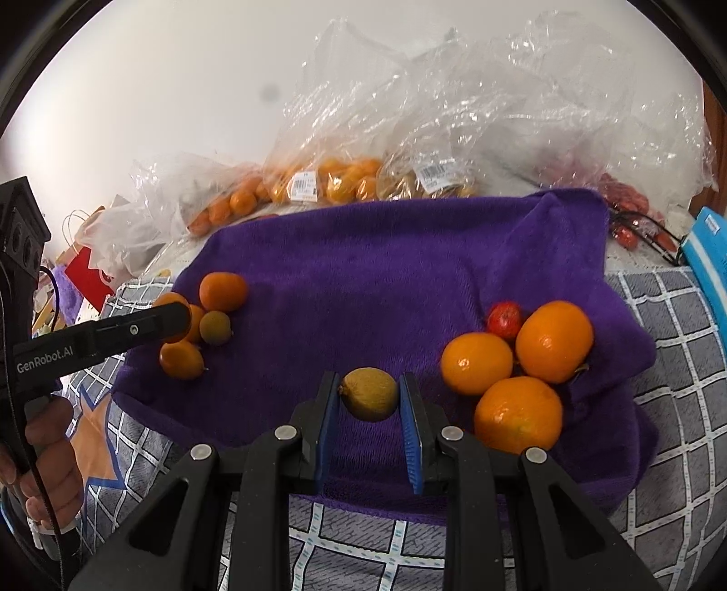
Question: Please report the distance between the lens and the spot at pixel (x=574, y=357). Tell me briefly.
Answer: Close to 0.101 metres.

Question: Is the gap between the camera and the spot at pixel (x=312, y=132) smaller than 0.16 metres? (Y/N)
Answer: N

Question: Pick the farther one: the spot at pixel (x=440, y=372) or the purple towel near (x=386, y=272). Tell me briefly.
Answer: The purple towel near (x=386, y=272) is further away.

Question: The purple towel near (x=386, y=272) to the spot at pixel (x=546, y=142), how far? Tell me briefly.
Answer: My estimate is 0.181 metres.

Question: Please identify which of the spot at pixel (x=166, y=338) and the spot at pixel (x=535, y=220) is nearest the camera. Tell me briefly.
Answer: The spot at pixel (x=166, y=338) is closer.

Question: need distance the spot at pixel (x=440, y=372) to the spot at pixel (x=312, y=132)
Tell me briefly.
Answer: Estimated: 0.306 metres.

